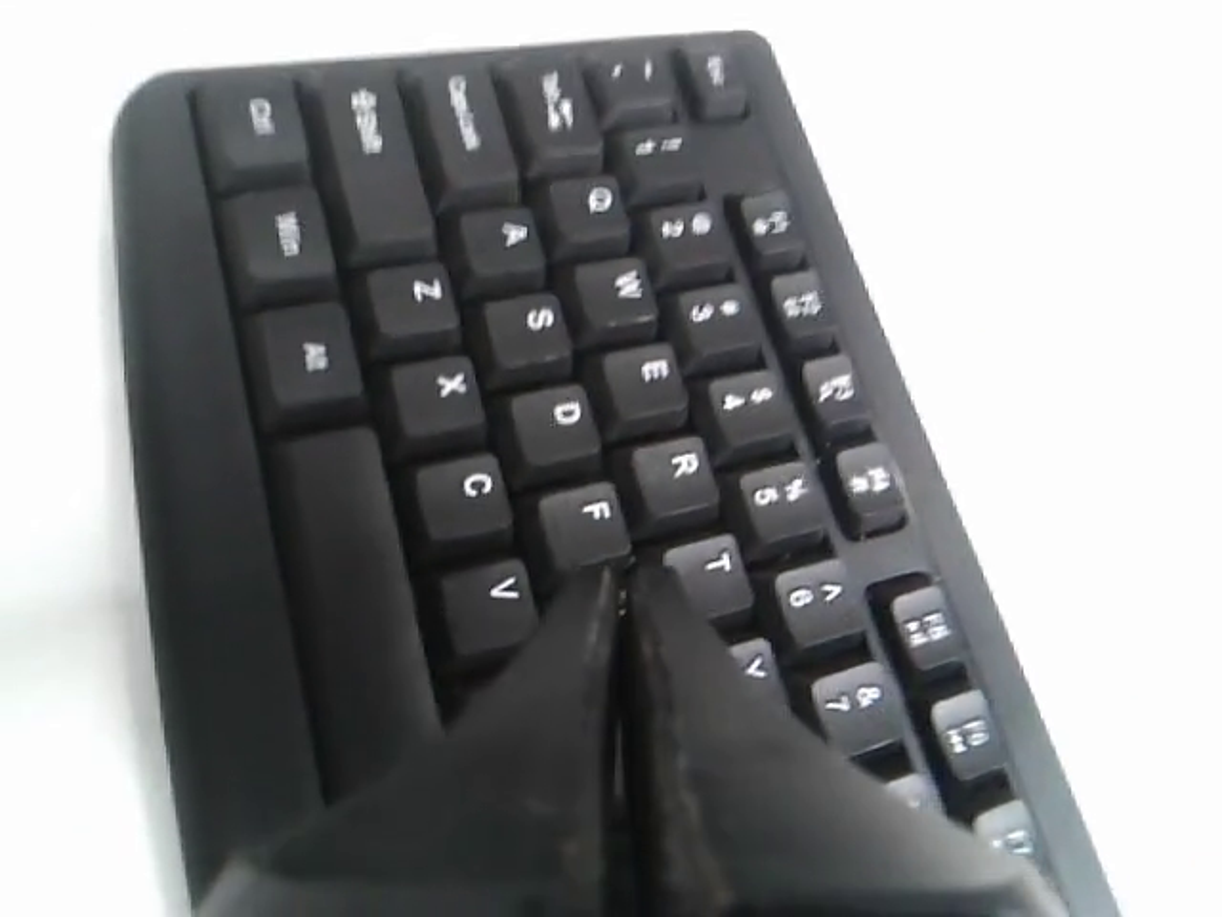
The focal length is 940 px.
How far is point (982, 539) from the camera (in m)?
0.212
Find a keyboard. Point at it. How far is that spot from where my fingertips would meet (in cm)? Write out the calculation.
Where the fingertips would meet: pixel (621, 683), depth ~ 12.0 cm
Keyboard: pixel (489, 323), depth ~ 17.2 cm
Ahead = object depth - fingertip depth = 17.2 - 12.0 = 5.2 cm
Right of the fingertips ~ -2.3 cm
Down from the fingertips ~ -5.1 cm
Distance = sqrt(ahead**2 + right**2 + down**2) = sqrt(5.2**2 + (-2.3)**2 + (-5.1)**2) = 7.6 cm
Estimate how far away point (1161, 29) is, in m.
0.291
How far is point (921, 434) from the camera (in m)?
0.190
